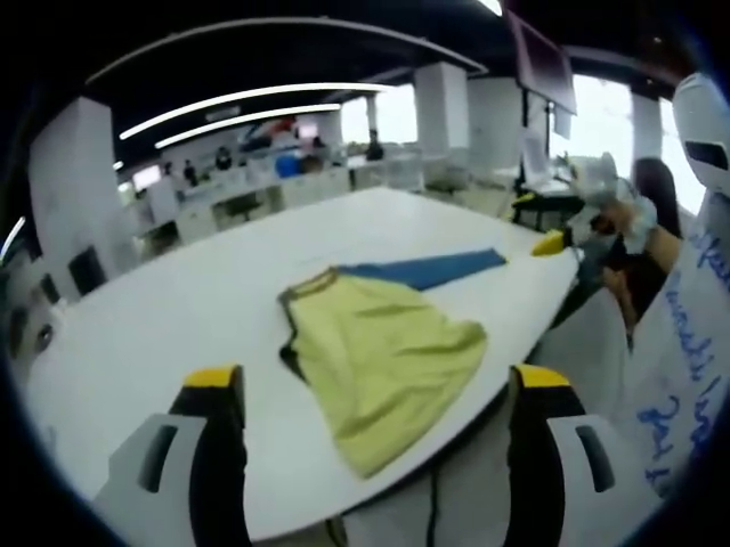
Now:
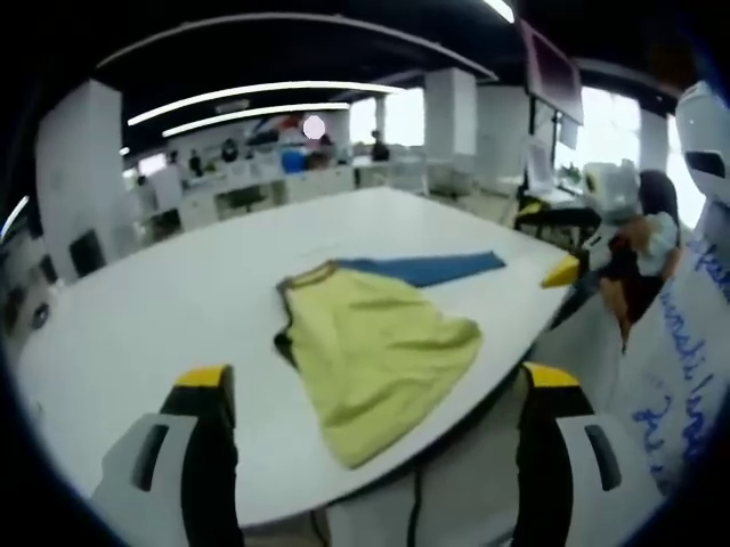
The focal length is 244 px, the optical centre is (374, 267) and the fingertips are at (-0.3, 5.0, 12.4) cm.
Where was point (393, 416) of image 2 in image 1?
[403, 423]
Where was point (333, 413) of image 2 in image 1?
[344, 424]
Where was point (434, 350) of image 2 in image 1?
[440, 354]
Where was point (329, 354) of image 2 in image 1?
[336, 365]
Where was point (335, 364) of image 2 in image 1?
[343, 374]
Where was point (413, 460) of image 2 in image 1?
[426, 466]
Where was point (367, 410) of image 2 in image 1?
[378, 419]
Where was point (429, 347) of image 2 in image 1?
[435, 351]
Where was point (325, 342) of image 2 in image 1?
[331, 352]
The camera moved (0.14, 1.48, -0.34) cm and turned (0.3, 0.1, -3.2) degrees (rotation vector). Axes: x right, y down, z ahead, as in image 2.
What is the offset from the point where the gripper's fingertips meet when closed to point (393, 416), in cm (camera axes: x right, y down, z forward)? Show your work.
In image 1: (403, 423)
Lens distortion: too large to triangulate
Depth ≈ 26.4 cm
Right of the camera ≈ 2.3 cm
Down from the camera ≈ 18.8 cm
Offset = (right, down, depth) − fingertips = (2.3, 18.8, 26.4) − (-0.3, 5.0, 12.4) = (2.6, 13.8, 14.0) cm
Between the fingers? no
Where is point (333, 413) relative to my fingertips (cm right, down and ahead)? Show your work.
In image 1: (344, 424)
Lens distortion: too large to triangulate
Depth ≈ 26.3 cm
Right of the camera ≈ -5.2 cm
Down from the camera ≈ 18.3 cm
Offset = (right, down, depth) − fingertips = (-5.2, 18.3, 26.3) − (-0.3, 5.0, 12.4) = (-4.9, 13.3, 13.9) cm
Between the fingers? no
